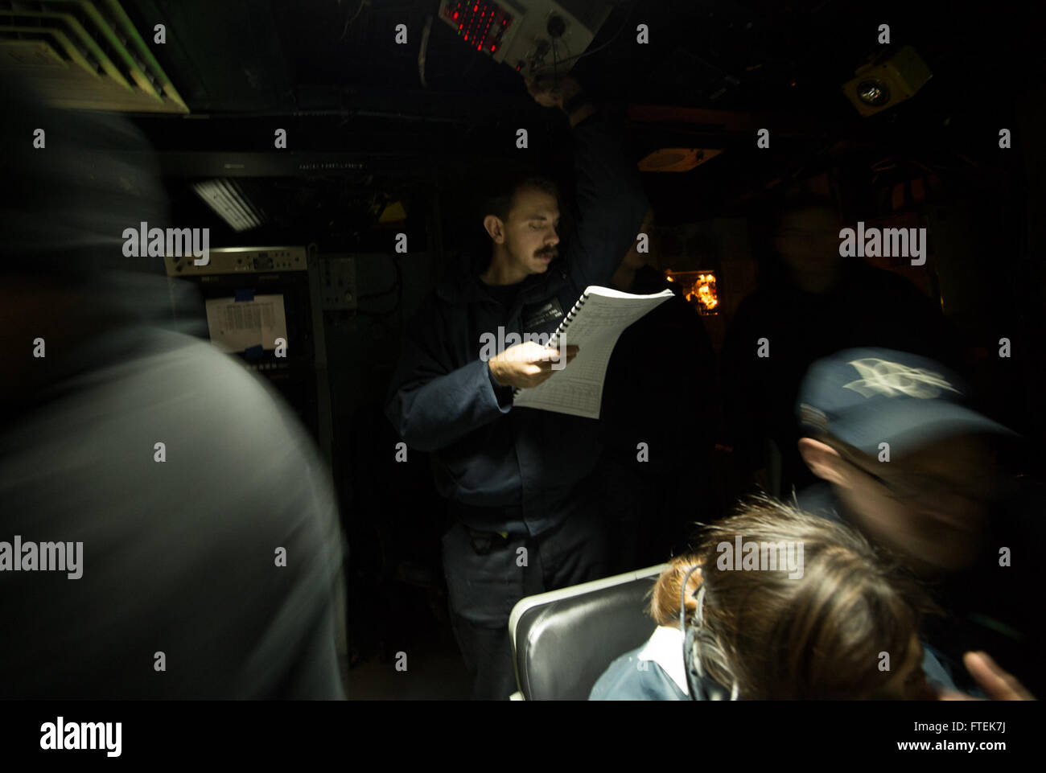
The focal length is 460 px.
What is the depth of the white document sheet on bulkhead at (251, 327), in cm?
209.6
